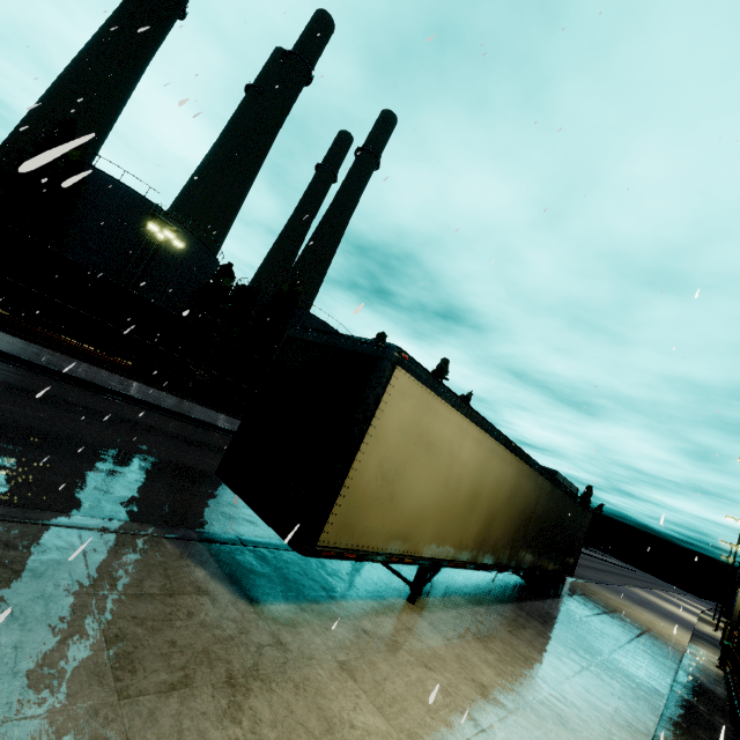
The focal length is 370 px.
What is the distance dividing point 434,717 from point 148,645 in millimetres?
3048

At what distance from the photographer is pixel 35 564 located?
3.54m

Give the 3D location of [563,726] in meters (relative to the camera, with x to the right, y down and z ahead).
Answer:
(2.63, 4.84, 5.02)

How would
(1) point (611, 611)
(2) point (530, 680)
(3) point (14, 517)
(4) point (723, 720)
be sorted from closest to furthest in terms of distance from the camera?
1. (3) point (14, 517)
2. (2) point (530, 680)
3. (4) point (723, 720)
4. (1) point (611, 611)

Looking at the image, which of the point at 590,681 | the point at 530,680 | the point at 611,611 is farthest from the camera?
the point at 611,611

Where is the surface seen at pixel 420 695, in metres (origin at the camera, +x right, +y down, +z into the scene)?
(0.58, 3.75, 4.26)

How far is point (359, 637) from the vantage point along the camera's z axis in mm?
4879

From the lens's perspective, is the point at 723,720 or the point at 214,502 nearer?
the point at 214,502

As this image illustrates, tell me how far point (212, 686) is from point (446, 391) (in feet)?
14.8

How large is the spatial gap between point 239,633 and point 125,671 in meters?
1.24

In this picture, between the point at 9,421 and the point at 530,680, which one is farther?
the point at 9,421

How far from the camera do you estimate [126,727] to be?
247cm

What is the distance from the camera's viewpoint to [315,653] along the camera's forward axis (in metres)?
4.14

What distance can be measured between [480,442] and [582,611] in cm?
1127

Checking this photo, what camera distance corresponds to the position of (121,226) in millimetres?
32406

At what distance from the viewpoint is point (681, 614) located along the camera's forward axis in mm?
31891

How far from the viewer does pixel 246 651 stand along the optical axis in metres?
3.69

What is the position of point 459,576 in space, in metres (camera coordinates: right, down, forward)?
(2.51, 5.79, 10.38)

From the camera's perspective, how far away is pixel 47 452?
22.3ft

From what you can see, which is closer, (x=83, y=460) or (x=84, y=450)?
(x=83, y=460)

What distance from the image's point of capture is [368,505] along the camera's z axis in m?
5.11

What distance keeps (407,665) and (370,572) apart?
9.01ft

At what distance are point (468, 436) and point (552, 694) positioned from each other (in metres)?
4.13
